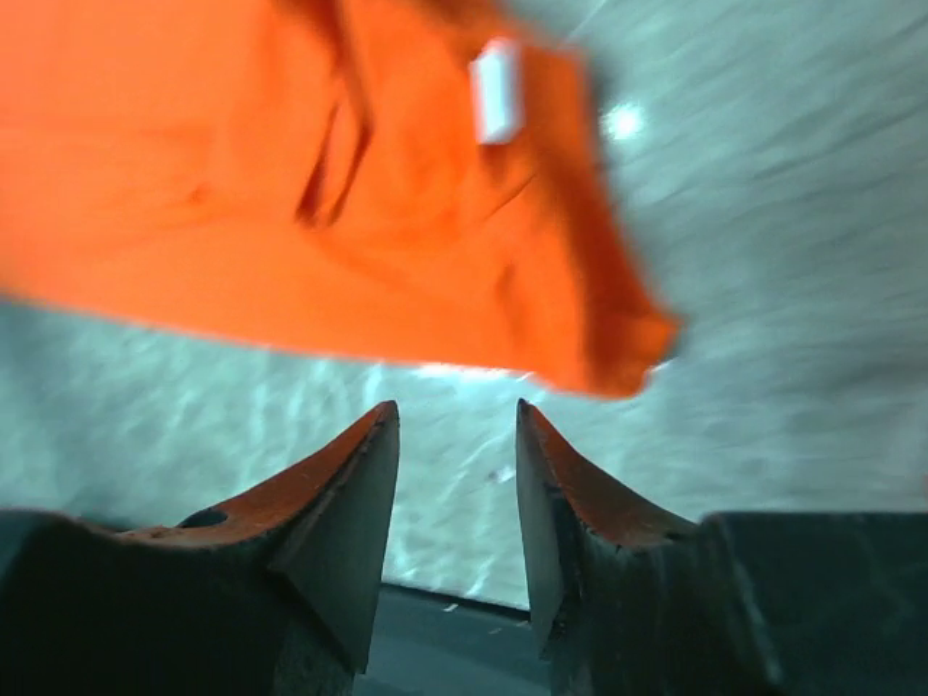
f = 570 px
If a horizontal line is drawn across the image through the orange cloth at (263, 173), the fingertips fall below it.
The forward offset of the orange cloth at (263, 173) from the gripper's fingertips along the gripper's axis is 5.7 inches.
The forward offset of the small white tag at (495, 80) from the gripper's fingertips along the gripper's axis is 4.0 inches.
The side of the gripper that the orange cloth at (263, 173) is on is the left.
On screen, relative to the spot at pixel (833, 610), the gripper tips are higher.
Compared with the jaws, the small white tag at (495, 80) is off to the right.
